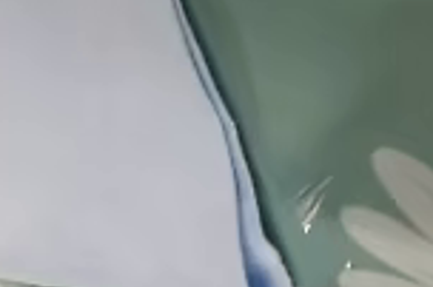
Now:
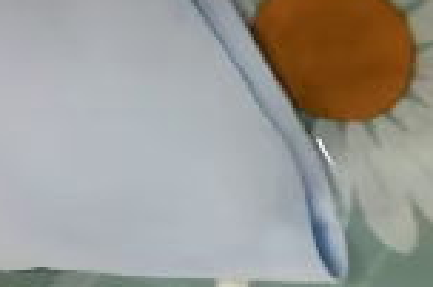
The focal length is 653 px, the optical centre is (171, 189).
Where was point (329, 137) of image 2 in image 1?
out of view
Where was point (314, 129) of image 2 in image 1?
out of view
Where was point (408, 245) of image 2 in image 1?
out of view
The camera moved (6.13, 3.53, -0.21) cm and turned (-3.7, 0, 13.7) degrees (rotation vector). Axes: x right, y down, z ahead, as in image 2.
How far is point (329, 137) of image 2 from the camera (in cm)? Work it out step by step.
Same point in image 1: out of view, so can't triangulate
Depth ≈ 16.8 cm
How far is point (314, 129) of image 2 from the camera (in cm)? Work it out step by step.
Same point in image 1: out of view, so can't triangulate
Depth ≈ 16.8 cm
